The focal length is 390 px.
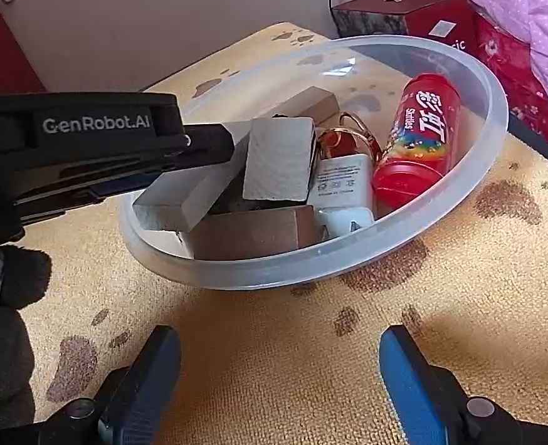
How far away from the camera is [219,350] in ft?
0.52

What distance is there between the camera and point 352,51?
277 mm

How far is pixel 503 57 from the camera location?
1022 millimetres

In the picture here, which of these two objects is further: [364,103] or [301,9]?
[301,9]

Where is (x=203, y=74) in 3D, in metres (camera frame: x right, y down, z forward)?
(-0.091, -0.190, 0.467)

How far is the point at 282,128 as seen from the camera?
176 mm

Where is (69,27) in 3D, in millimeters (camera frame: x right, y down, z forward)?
(-845, -807, 1284)

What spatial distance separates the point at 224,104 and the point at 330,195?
178 mm

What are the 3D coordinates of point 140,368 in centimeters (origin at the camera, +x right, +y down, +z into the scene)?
(-3.5, 3.8, 9.1)

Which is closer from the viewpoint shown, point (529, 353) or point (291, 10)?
point (529, 353)

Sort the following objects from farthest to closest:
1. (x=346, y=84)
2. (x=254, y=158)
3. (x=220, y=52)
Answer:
(x=220, y=52) > (x=346, y=84) > (x=254, y=158)

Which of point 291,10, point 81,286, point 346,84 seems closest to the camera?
point 81,286

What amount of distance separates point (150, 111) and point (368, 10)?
131.5 centimetres

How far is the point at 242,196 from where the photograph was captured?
17.0 centimetres

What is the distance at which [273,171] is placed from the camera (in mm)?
170

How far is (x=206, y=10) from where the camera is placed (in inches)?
54.32

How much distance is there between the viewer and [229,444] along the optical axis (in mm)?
123

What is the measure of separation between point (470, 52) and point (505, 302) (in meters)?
1.29

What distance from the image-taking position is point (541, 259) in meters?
0.13

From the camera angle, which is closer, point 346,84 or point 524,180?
point 524,180

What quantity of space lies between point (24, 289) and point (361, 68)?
280mm

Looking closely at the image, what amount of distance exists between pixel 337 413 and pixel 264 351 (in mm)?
41

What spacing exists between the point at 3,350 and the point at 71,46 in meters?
1.65
